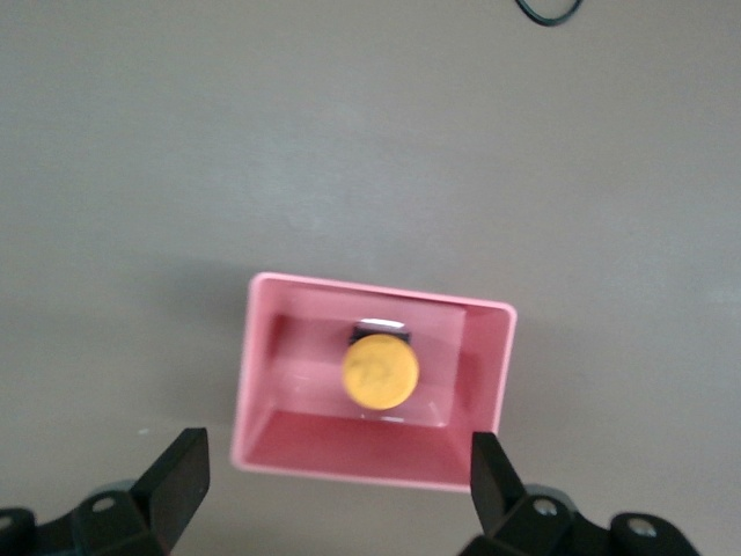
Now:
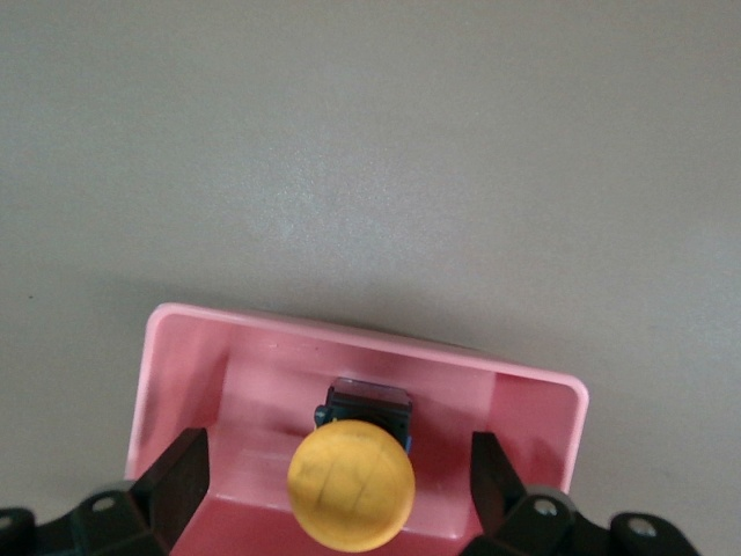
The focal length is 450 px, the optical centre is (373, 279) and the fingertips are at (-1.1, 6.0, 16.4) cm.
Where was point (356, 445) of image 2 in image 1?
[382, 347]
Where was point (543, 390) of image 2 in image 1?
[491, 316]
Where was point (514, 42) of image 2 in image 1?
[468, 83]
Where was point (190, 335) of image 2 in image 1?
[269, 293]
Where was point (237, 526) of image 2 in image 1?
[297, 424]
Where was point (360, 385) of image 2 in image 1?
[374, 325]
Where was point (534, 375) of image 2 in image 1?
[483, 304]
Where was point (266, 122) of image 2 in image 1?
[298, 146]
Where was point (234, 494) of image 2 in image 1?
[291, 406]
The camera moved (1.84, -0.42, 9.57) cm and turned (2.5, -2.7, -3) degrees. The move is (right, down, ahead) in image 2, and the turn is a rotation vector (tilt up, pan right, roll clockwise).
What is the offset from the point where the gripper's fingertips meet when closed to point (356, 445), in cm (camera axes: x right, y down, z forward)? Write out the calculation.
Match in image 1: (382, 347)
Lens distortion: small
Without the rotation = (382, 347) rotated by (-2.5, 2.7, 3) degrees = (399, 368)
Disparity in y = 368 - 445 = -77 px
Pixels from centre = 368 - 279 = 89 px
Depth = (focal length * move down - pixels from centre * move ahead) / disparity = (450 * (-0.42) - 89 * 9.57) / (-77) = (-189 - 851.73) / (-77) = -1040.73 / (-77) = 13.5 cm
Right of the camera = (x - centre x) * depth / focal length = (356 - 373) * 13.5 / 450 = -0.5 cm
Down from the camera = (y - centre y) * depth / focal length = (445 - 279) * 13.5 / 450 = 5.0 cm
Offset = (right, down, depth) - fingertips = (-0.5, 5.0, 13.5) - (-1.1, 6.0, 16.4) = (0.6, -1.0, -2.9) cm
Between the fingers? maybe
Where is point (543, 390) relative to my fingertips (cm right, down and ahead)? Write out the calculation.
Match in image 1: (491, 316)
Lens distortion: small
Without the rotation = (491, 316) rotated by (-2.5, 2.7, 3) degrees = (512, 343)
Disparity in y = 343 - 390 = -47 px
Pixels from centre = 343 - 279 = 64 px
Depth = (focal length * move down - pixels from centre * move ahead) / disparity = (450 * (-0.42) - 64 * 9.57) / (-47) = (-189 - 612.48) / (-47) = -801.48 / (-47) = 17.1 cm
Right of the camera = (x - centre x) * depth / focal length = (543 - 373) * 17.1 / 450 = 6.5 cm
Down from the camera = (y - centre y) * depth / focal length = (390 - 279) * 17.1 / 450 = 4.2 cm
Offset = (right, down, depth) - fingertips = (6.5, 4.2, 17.1) - (-1.1, 6.0, 16.4) = (7.6, -1.8, 0.7) cm
Between the fingers? no
